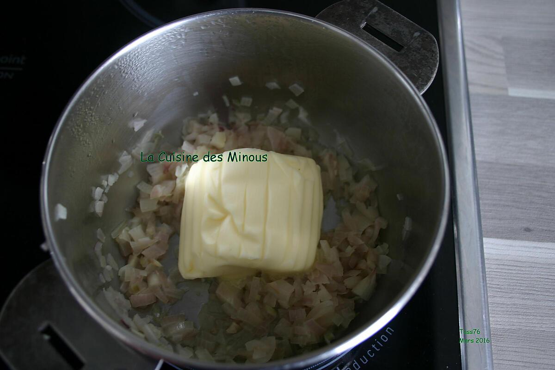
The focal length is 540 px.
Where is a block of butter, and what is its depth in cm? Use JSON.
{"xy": [249, 214], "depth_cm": 24.6}
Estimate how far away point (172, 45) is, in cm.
24.9
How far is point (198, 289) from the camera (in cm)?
26.3
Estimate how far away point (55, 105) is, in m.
0.27
